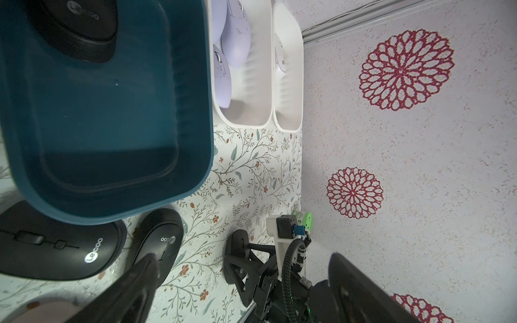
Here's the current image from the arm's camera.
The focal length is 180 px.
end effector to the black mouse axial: 121 millimetres
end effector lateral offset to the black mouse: left by 144 millimetres
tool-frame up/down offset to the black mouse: up by 113 millimetres
